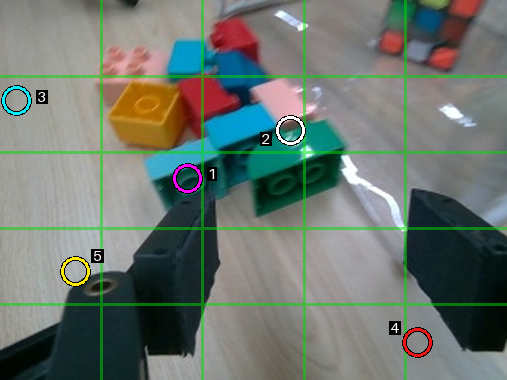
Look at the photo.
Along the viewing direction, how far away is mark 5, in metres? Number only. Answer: 0.164
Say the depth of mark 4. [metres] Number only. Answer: 0.135
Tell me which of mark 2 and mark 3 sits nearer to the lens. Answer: mark 2
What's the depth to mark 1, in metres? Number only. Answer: 0.161
